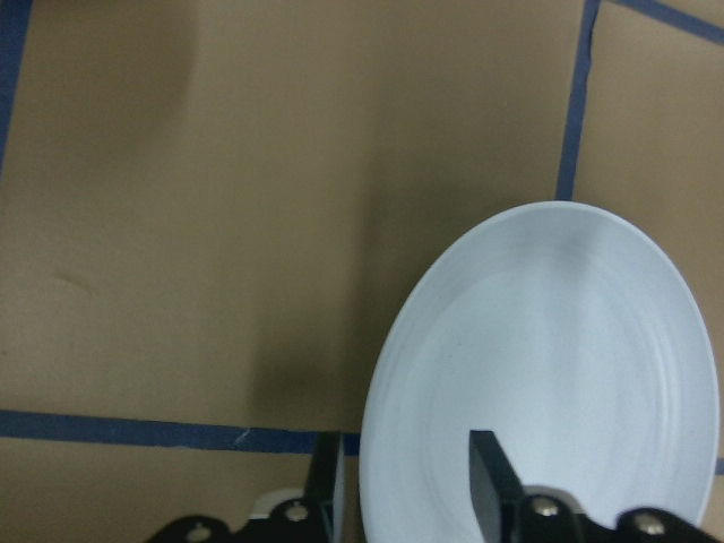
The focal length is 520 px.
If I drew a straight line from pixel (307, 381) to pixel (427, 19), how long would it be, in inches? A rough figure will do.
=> 7 in
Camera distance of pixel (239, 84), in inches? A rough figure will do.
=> 8 in
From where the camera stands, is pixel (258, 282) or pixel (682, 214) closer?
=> pixel (258, 282)
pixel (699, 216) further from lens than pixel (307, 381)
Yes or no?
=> yes
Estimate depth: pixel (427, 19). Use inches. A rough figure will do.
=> 9 in
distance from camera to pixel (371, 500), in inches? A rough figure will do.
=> 9 in
